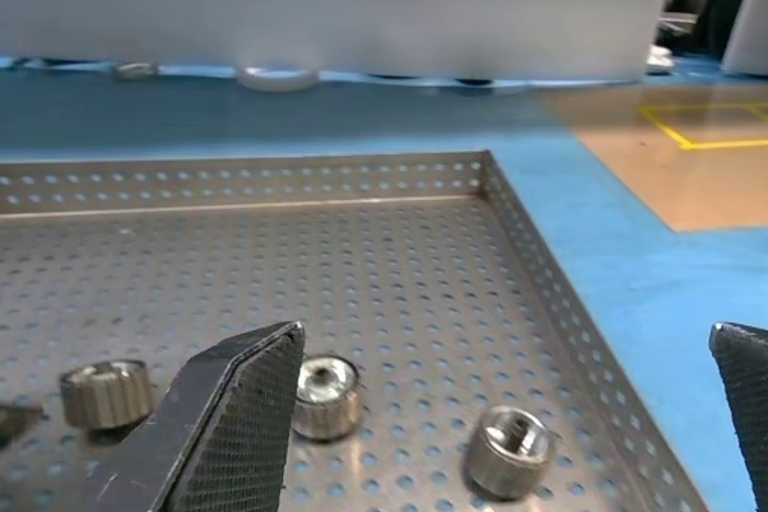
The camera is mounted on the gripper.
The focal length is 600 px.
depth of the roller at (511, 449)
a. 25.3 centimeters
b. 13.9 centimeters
a

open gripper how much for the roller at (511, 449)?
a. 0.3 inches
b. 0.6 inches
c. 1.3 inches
c

